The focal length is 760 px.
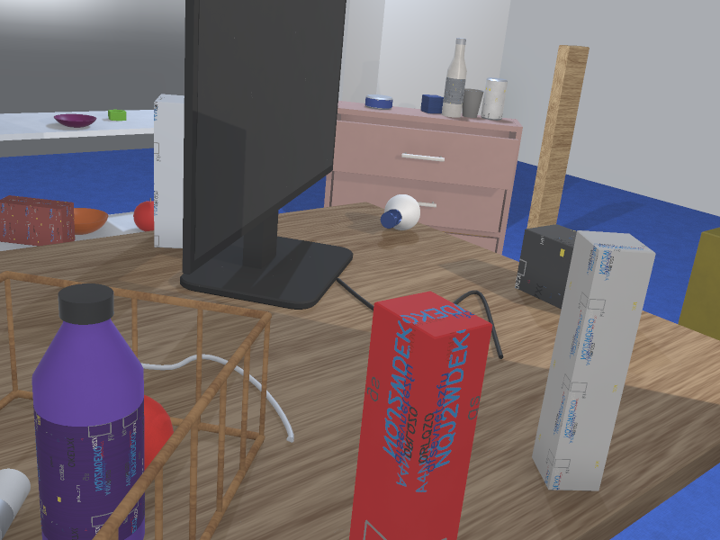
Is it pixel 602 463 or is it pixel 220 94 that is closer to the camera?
pixel 602 463

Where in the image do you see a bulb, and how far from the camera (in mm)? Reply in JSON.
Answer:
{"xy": [400, 212], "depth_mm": 1152}

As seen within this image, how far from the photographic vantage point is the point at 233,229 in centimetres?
80.4

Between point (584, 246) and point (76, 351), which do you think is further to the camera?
point (584, 246)

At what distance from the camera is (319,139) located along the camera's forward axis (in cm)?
106.9

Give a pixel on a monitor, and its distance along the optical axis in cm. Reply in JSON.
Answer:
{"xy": [258, 145], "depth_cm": 83.5}

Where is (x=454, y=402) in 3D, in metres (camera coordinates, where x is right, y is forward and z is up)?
(0.049, 0.387, -0.068)

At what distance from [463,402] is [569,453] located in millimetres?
220

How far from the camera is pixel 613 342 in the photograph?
0.541 metres

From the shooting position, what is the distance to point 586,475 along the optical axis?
58.0 cm

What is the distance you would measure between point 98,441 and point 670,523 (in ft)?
5.990

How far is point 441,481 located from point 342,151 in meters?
1.854

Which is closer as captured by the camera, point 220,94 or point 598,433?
point 598,433

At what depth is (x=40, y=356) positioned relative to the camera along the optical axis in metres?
0.706

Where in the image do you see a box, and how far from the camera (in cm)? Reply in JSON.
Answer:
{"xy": [590, 358], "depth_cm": 54.4}

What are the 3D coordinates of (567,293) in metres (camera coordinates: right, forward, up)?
(0.155, 0.566, -0.018)

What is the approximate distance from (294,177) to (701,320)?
1994 mm

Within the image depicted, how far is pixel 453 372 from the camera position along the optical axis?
0.378 meters

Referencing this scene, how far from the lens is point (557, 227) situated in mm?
988

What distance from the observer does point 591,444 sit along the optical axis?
570 millimetres
